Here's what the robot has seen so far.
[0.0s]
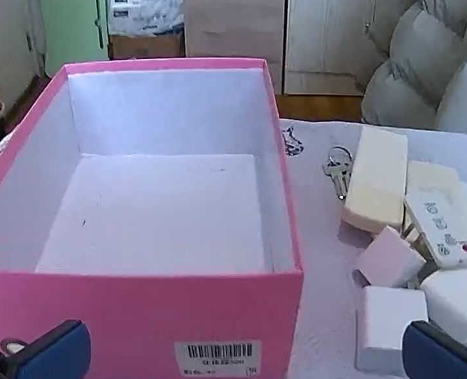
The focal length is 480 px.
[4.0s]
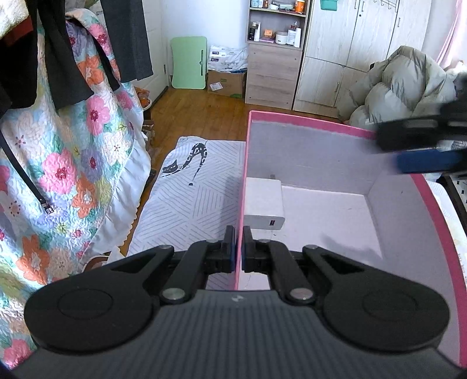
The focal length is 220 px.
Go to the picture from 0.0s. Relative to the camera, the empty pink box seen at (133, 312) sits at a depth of 247 mm.
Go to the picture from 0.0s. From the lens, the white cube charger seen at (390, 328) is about 307 mm away.
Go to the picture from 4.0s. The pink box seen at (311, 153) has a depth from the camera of 247 mm.
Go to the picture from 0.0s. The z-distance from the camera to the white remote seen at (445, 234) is 363 mm.
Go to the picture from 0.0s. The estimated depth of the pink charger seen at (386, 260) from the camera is 356 mm.
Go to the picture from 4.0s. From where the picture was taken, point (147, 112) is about 1518 mm away.
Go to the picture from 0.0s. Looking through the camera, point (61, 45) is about 2465 mm away.
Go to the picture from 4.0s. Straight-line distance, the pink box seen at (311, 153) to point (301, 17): 1813 mm.
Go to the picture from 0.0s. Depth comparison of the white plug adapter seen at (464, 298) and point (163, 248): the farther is point (163, 248).
